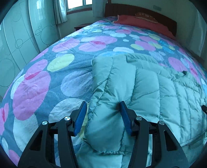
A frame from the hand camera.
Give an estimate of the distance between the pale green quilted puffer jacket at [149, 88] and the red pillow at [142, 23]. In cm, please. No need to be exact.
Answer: That's roughly 116 cm.
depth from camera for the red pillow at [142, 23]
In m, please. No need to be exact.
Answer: Around 0.77 m.
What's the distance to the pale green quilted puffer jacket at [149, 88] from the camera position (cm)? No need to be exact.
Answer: Around 12 cm.
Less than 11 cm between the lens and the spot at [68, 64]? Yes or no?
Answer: no
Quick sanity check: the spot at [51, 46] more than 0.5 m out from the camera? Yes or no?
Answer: no
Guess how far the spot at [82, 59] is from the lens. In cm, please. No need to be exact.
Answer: The camera is 23 cm from the spot at [82, 59].
